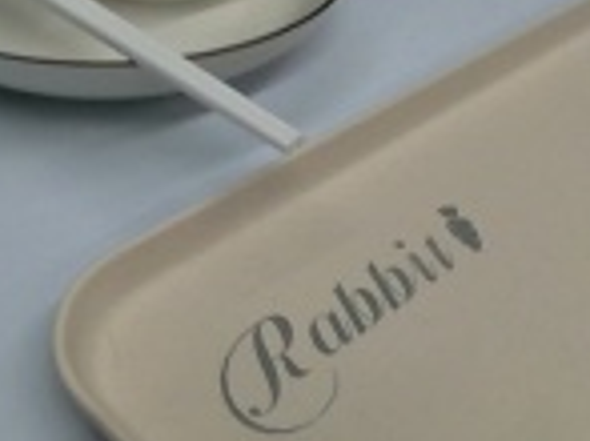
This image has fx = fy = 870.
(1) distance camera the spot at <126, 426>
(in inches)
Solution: 8
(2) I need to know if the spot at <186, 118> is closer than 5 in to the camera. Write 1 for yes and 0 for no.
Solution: 0
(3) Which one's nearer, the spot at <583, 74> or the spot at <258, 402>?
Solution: spot at <258, 402>
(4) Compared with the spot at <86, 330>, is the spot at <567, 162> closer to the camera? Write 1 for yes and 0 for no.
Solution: 0
